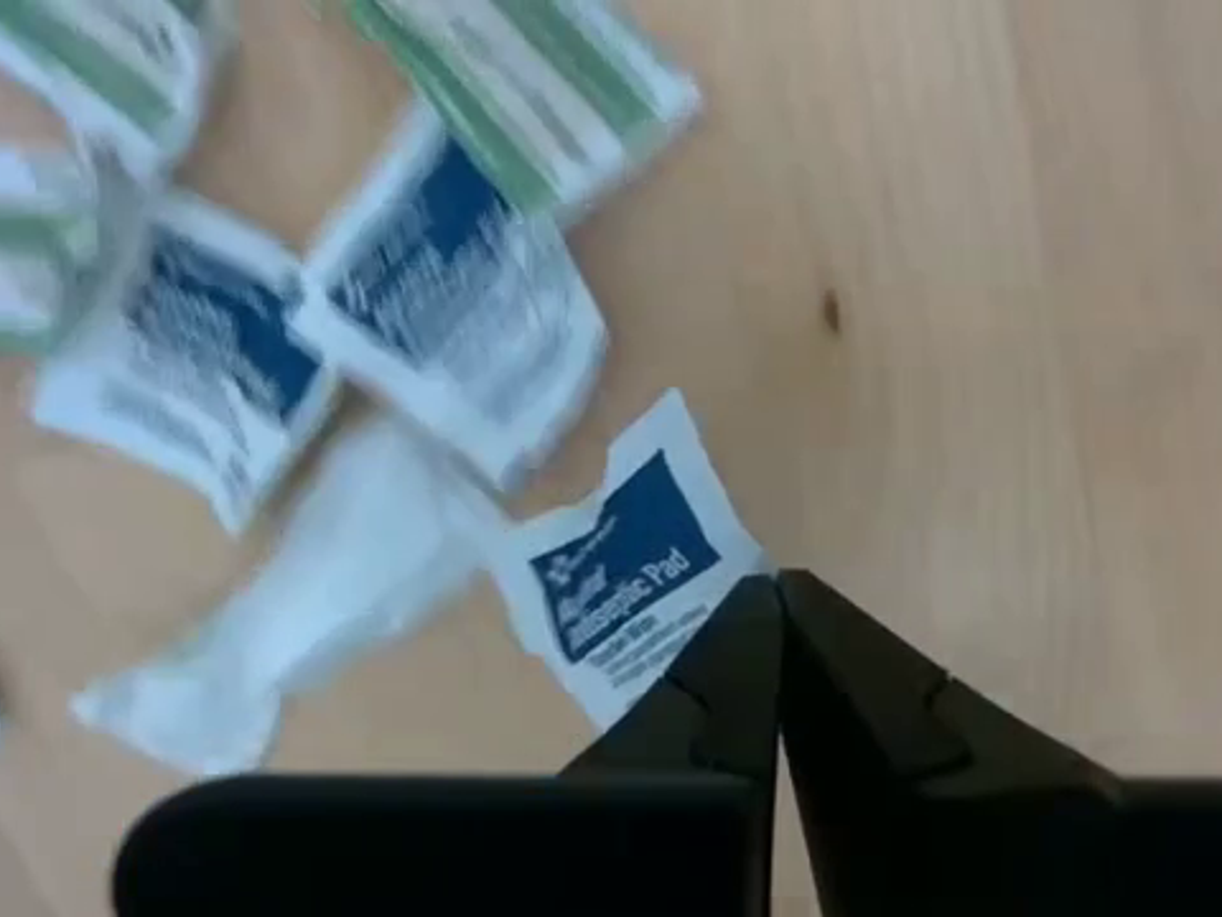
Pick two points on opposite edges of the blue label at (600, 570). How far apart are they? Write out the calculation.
Actual size ~ 3.2 cm
Endpoints: (548, 608), (689, 507)
Apparent size = sqrt((689 - 548)**2 + (608 - 507)**2) = 173 px
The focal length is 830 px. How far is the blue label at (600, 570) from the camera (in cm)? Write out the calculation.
Distance = focal length * actual size / apparent size = 830 * 3.2 / 173 = 15.4 cm
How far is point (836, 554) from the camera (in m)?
0.145
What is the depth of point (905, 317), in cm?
13.2
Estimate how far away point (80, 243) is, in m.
0.133
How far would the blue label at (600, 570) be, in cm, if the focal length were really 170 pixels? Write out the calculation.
Distance = focal length * actual size / apparent size = 170 * 3.2 / 173 = 3.1 cm
